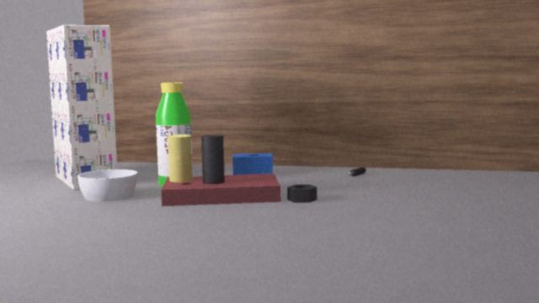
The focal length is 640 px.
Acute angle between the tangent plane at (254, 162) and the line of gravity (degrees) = 0
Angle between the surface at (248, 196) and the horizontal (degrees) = 90
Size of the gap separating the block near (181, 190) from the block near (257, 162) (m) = 0.10
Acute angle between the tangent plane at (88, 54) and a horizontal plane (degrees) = 90
